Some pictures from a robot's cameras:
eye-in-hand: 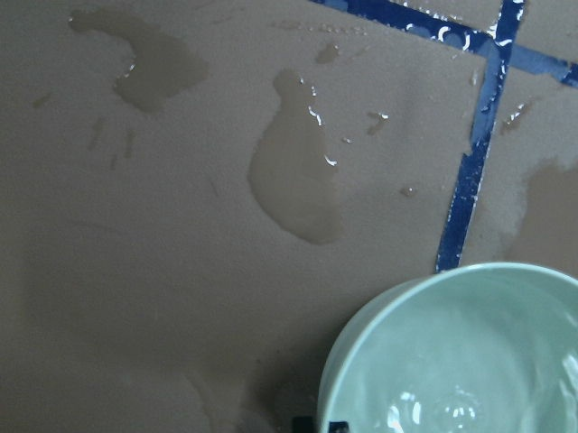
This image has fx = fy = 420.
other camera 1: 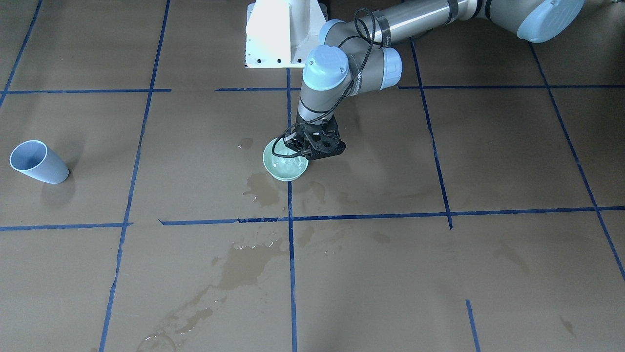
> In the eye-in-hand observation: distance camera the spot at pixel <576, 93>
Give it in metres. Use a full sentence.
The spot at pixel <576, 93> lies at roughly 0.179 meters from the camera.
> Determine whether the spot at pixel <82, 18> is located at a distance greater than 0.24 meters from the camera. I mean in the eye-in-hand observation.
nope
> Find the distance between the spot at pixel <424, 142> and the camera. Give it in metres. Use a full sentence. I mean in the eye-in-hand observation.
The distance between the lens and the spot at pixel <424, 142> is 0.172 meters.
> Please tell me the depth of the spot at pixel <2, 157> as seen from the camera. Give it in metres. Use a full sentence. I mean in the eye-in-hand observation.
The spot at pixel <2, 157> lies at roughly 0.154 meters from the camera.
